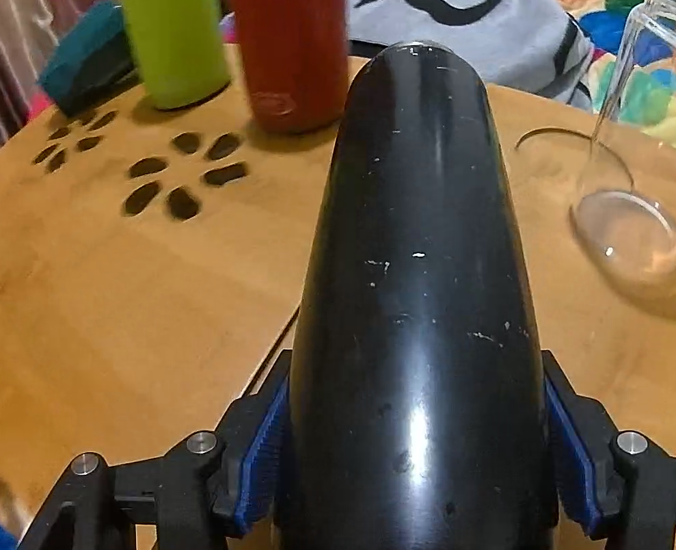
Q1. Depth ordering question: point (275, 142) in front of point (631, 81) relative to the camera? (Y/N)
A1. N

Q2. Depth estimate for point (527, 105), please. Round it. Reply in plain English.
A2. 23 cm, roughly.

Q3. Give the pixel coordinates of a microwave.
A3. I don't see any microwave in this image.

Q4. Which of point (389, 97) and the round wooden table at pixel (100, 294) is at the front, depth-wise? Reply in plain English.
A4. I'd say point (389, 97).

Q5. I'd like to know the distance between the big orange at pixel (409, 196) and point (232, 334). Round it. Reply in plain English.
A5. I can't find the big orange in this picture.

